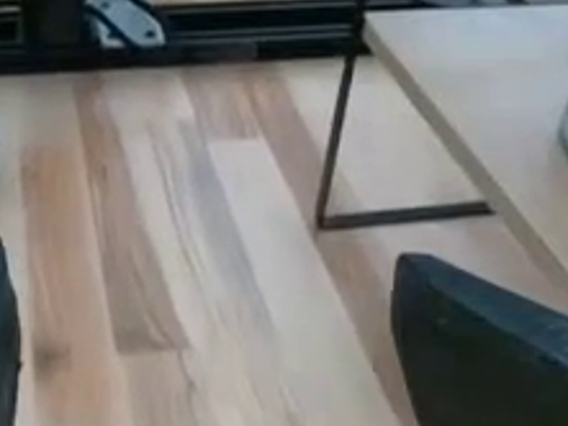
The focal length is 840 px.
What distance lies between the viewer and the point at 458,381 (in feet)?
0.308

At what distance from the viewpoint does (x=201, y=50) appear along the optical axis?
680 mm

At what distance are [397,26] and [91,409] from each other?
0.252 metres

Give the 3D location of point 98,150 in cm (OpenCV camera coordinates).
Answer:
(-13.1, -4.4, 57.3)

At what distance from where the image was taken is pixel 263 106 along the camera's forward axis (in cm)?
64.5

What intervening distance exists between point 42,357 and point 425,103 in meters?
0.231

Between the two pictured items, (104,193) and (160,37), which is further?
(160,37)

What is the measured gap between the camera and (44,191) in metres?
0.532

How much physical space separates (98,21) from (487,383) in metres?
0.614

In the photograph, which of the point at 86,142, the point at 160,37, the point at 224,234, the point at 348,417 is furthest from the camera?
the point at 160,37

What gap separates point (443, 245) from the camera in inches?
21.54

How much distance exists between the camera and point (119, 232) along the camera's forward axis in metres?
0.512

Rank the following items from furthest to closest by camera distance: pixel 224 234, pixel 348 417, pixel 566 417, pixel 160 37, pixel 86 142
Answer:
pixel 160 37, pixel 86 142, pixel 224 234, pixel 348 417, pixel 566 417

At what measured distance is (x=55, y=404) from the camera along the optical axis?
408mm

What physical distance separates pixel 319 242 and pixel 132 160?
14.2 cm

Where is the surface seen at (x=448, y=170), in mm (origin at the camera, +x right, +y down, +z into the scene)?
(112, -31, 611)

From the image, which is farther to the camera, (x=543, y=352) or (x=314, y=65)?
(x=314, y=65)

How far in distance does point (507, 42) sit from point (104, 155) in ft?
0.898

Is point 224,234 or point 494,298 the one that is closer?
point 494,298

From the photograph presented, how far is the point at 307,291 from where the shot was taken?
49.8cm

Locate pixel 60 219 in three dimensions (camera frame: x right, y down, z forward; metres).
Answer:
(-0.141, 0.004, 0.513)

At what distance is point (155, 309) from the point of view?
468 millimetres

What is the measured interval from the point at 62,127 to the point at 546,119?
339 millimetres
